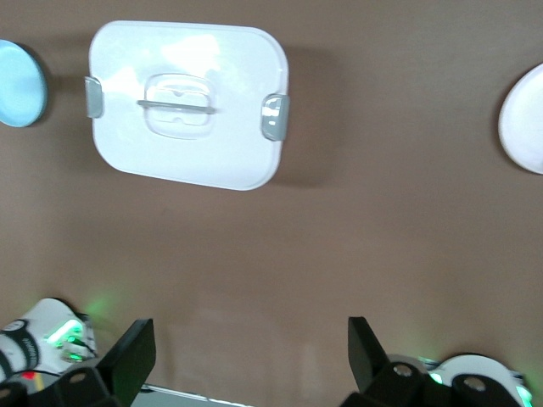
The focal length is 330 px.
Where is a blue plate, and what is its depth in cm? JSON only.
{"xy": [23, 86], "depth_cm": 74.7}
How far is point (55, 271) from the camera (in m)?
0.887
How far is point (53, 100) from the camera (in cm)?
74.7
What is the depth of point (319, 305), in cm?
71.3
